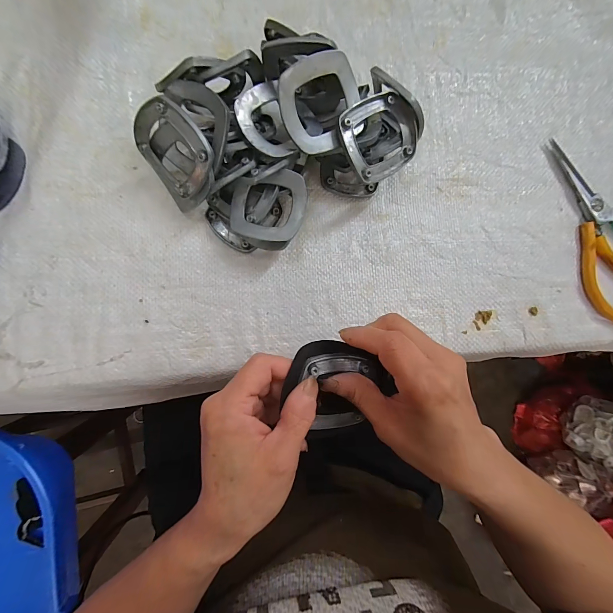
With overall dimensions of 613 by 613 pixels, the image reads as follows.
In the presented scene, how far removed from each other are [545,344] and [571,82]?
0.886 ft

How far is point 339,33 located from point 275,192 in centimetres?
18.8

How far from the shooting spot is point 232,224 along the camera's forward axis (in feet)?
0.792

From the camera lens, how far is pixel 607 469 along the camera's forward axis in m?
0.824

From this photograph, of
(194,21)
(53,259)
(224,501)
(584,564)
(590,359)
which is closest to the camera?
(224,501)

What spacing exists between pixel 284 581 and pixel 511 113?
460mm

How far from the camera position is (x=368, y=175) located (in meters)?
0.226

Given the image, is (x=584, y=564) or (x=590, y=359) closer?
(x=584, y=564)

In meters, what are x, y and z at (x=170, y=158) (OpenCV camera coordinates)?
(-0.110, -0.120, 0.237)

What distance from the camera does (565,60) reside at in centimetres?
30.0

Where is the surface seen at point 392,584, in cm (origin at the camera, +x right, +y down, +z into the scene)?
(5.8, 18.8, 19.8)

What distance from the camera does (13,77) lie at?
25.8 centimetres

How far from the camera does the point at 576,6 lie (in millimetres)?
299

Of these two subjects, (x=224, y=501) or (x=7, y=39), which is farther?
(x=7, y=39)

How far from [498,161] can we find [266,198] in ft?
0.760

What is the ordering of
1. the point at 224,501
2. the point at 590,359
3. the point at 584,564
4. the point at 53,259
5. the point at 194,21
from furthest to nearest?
the point at 590,359 → the point at 194,21 → the point at 53,259 → the point at 584,564 → the point at 224,501

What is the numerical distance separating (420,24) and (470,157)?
144 mm

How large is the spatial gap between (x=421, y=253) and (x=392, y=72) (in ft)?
0.589

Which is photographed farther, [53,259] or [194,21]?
[194,21]

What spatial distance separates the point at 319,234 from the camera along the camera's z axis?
0.882ft

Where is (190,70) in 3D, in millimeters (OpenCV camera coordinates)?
(-79, -161, 200)

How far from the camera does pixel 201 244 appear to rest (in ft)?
0.849

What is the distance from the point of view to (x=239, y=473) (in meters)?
0.163
